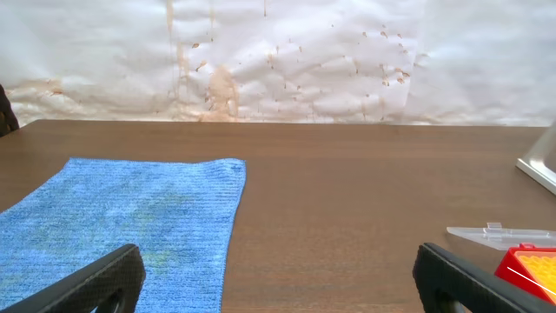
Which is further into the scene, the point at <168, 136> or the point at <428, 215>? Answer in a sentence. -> Of the point at <168, 136> and the point at <428, 215>, the one with the larger depth is the point at <168, 136>.
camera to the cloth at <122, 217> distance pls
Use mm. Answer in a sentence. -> Along the camera's viewing axis, the cloth at <122, 217> is 356 millimeters out.
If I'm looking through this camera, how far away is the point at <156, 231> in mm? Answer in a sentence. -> Seen from the camera, the point at <156, 231> lies at a depth of 336 millimeters.
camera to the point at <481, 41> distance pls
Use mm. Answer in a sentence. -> The camera sees the point at <481, 41> at a depth of 543 millimeters.
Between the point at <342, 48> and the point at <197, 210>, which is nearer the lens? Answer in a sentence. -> Depth-wise, of the point at <197, 210> and the point at <342, 48>, the nearer is the point at <197, 210>.
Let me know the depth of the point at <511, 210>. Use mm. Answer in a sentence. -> The camera sees the point at <511, 210> at a depth of 374 millimeters.
